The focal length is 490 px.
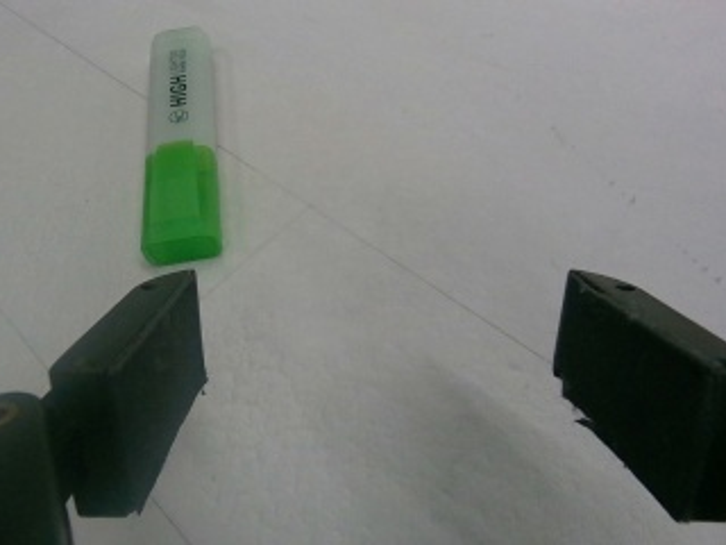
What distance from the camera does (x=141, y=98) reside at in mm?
204

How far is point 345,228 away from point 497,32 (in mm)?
134

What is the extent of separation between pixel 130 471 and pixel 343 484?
67mm

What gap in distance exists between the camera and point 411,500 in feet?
0.39

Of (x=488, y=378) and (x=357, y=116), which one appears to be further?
(x=357, y=116)

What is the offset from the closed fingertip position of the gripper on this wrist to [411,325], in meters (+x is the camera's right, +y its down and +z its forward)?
(0.012, 0.009, 0.033)

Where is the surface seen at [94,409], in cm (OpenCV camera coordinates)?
(-3.5, 1.8, 6.2)

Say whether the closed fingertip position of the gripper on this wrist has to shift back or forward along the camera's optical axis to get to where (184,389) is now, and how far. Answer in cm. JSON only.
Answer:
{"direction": "back", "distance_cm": 2.7}

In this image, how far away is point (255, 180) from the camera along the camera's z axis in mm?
177

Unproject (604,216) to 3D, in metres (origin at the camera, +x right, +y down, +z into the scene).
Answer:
(0.081, -0.019, 0.170)

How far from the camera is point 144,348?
0.07 metres

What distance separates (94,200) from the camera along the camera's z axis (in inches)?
6.77

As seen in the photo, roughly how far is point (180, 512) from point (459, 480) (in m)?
0.07

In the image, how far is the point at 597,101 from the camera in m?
0.20

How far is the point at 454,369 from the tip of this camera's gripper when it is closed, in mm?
40

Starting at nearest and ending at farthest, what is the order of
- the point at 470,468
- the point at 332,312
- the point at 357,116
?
the point at 470,468, the point at 332,312, the point at 357,116

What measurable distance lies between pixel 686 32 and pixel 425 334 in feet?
0.66

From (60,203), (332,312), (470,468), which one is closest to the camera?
(470,468)

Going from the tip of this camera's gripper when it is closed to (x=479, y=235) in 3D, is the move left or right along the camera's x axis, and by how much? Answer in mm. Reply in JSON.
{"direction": "right", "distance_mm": 36}

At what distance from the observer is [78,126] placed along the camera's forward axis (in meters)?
0.19

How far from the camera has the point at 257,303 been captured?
149mm

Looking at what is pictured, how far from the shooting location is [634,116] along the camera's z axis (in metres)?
0.20

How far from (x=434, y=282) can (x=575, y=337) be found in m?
0.06

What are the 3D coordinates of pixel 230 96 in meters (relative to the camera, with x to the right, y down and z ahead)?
(-0.056, -0.074, 0.204)

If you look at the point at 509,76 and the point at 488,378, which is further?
the point at 509,76

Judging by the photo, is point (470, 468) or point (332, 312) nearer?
point (470, 468)
